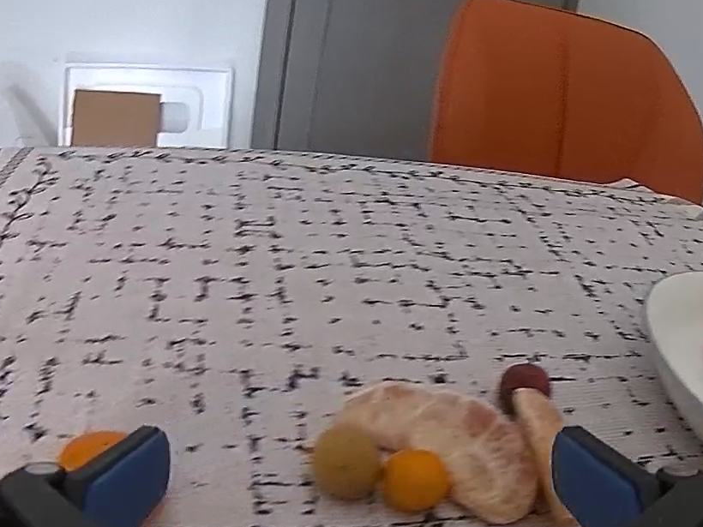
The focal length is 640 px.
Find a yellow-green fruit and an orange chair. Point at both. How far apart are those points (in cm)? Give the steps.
Yellow-green fruit: pixel (347, 463), depth ≈ 22.6 cm
Orange chair: pixel (568, 97), depth ≈ 86.7 cm
Difference in the image plane ≈ 45.1 cm
Depth difference = 86.7 − 22.6 = 64.1 cm
Straight-line distance = √(difference in the image plane² + depth difference²) = √(45.1² + 64.1²) = 78.4 cm
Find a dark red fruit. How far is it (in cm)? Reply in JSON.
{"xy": [523, 381], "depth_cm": 28.2}
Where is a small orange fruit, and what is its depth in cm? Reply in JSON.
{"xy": [416, 480], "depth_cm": 22.5}
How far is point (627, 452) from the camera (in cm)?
27.3
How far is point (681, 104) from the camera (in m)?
0.864
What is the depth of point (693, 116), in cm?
86.3
